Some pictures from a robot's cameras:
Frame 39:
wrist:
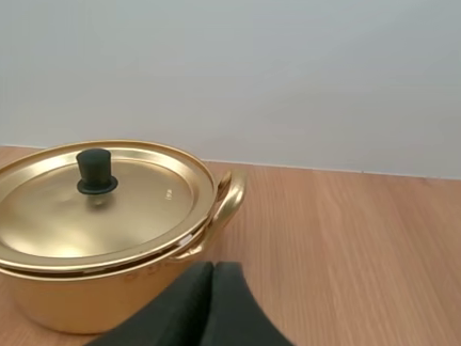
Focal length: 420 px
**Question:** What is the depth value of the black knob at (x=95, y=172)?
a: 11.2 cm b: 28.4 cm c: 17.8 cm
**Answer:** b: 28.4 cm

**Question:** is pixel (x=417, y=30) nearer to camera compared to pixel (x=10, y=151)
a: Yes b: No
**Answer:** a: Yes

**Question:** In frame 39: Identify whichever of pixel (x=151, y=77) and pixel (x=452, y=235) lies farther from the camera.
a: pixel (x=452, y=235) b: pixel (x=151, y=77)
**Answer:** b: pixel (x=151, y=77)

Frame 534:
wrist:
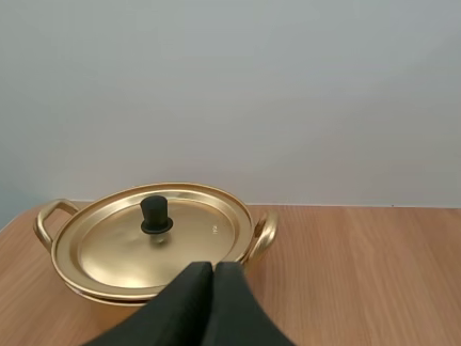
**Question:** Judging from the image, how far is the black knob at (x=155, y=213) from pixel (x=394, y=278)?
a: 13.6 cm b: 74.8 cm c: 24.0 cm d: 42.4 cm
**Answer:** c: 24.0 cm

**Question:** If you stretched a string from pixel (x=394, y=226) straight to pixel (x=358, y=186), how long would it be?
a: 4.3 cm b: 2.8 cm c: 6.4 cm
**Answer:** c: 6.4 cm

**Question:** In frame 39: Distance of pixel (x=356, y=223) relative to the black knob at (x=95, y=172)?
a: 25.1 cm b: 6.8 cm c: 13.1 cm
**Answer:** a: 25.1 cm

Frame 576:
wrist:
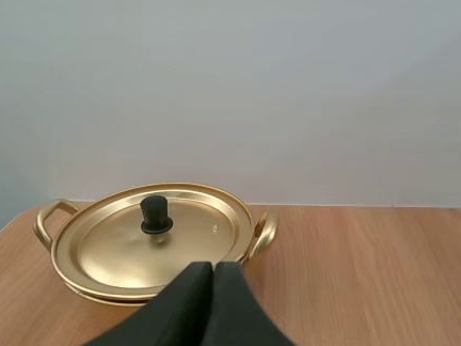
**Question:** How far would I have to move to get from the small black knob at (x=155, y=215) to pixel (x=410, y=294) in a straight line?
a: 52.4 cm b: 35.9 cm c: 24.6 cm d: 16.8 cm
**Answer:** c: 24.6 cm

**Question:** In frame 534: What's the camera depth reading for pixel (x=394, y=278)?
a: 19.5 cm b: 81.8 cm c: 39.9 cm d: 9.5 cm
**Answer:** c: 39.9 cm

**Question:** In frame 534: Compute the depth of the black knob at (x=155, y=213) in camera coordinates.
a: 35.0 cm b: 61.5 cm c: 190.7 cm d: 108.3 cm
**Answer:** a: 35.0 cm

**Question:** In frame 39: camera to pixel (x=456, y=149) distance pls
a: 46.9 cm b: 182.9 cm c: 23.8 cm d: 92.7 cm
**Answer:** a: 46.9 cm

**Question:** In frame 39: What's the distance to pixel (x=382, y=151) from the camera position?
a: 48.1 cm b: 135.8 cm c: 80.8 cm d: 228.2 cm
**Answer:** a: 48.1 cm

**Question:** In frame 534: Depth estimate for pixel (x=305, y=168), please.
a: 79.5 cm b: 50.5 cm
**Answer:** b: 50.5 cm

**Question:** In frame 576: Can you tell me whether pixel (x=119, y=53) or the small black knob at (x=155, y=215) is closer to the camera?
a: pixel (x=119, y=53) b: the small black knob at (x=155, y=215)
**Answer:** b: the small black knob at (x=155, y=215)

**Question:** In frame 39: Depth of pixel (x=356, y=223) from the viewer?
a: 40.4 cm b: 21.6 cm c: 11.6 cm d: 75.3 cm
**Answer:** a: 40.4 cm

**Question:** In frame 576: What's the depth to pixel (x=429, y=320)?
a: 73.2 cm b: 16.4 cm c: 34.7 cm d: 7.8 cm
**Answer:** c: 34.7 cm

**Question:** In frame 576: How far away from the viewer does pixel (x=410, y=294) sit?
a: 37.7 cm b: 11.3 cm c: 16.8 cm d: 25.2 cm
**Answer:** a: 37.7 cm

